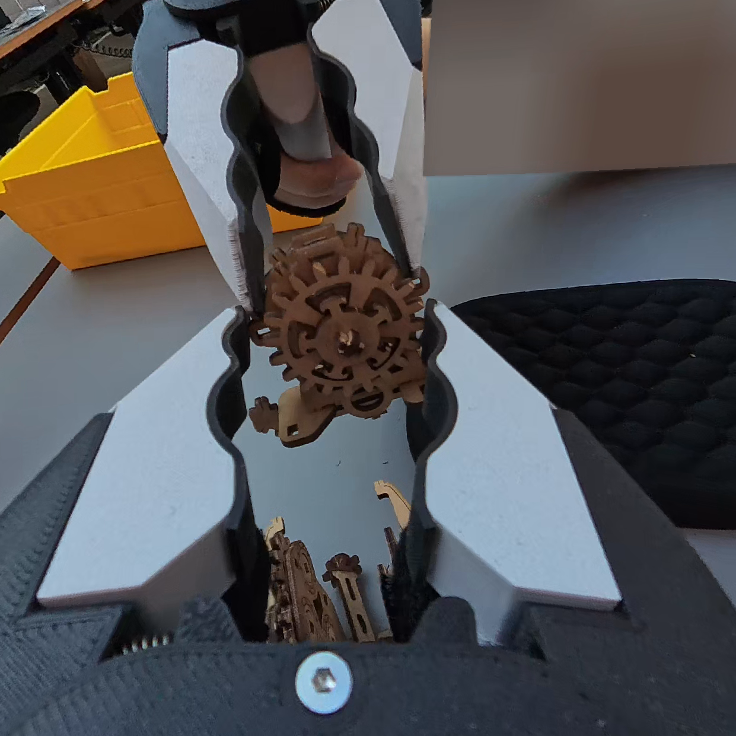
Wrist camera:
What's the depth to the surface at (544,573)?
6.7 cm
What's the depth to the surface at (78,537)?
6.8 cm
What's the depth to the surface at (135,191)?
36.9 cm
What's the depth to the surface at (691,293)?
24.5 cm
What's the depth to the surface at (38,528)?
6.9 cm
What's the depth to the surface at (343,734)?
4.8 cm
